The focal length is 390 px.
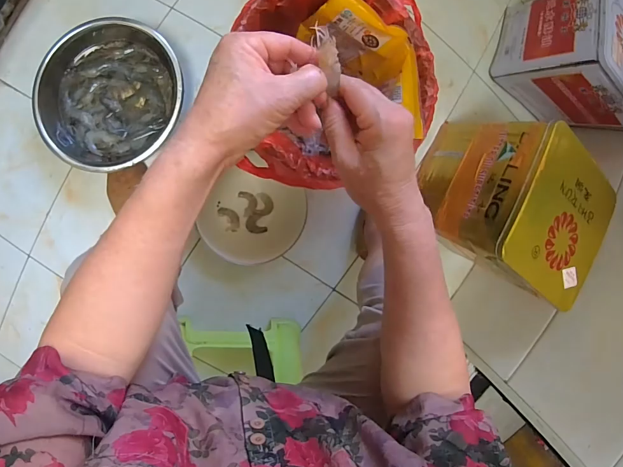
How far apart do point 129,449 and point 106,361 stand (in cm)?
8.0

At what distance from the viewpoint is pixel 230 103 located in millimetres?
232

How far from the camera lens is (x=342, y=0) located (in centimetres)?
42.6

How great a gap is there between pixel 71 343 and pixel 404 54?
47.9 cm

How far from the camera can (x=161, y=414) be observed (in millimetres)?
258

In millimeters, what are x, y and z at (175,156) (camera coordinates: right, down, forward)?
(-86, -50, 237)

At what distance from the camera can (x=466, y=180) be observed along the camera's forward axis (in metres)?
0.66

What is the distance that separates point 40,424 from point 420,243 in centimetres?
30.6

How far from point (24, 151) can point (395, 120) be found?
74.1cm

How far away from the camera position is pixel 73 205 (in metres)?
0.68

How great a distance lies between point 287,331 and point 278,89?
2.125ft

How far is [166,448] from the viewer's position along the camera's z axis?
0.727 ft

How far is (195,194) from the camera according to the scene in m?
0.25

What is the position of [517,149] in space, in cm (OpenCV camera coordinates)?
(33.5, -13.0, 55.5)

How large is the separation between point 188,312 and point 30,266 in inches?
14.65

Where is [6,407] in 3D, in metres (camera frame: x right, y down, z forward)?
(-0.187, 0.114, 0.174)

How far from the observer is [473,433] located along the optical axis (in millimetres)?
289

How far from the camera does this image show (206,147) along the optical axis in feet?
0.78
